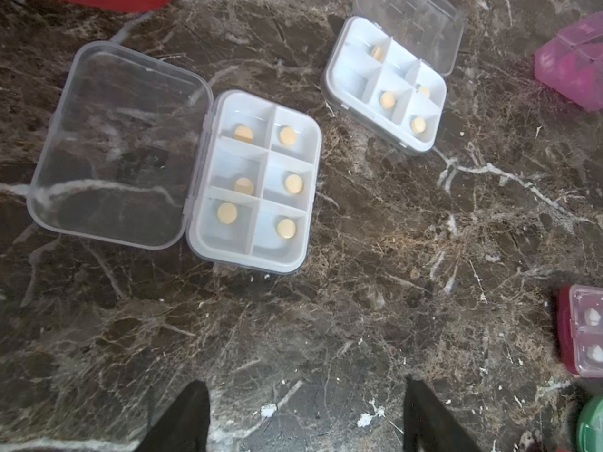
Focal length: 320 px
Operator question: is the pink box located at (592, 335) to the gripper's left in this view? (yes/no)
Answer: no
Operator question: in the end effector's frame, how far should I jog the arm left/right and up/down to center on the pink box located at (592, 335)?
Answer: 23.8 cm to the right / 11.1 cm down
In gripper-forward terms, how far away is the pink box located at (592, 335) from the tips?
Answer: 13.3 cm
